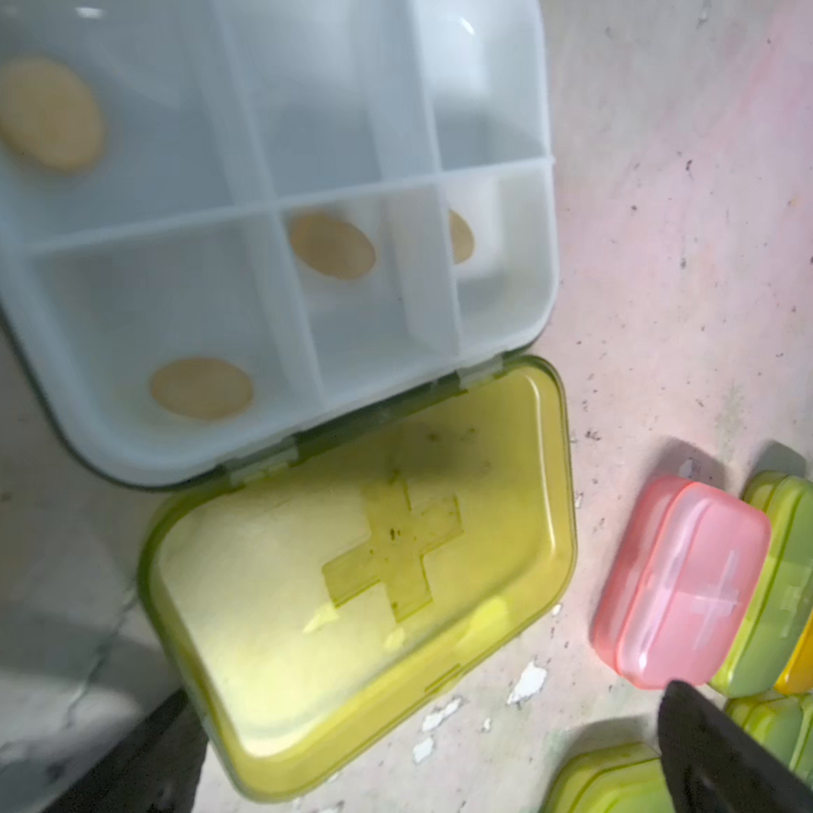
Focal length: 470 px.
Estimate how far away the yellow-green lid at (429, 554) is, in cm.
11.7
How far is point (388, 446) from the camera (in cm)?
10.6
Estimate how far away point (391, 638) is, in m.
0.119
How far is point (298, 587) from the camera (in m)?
0.102
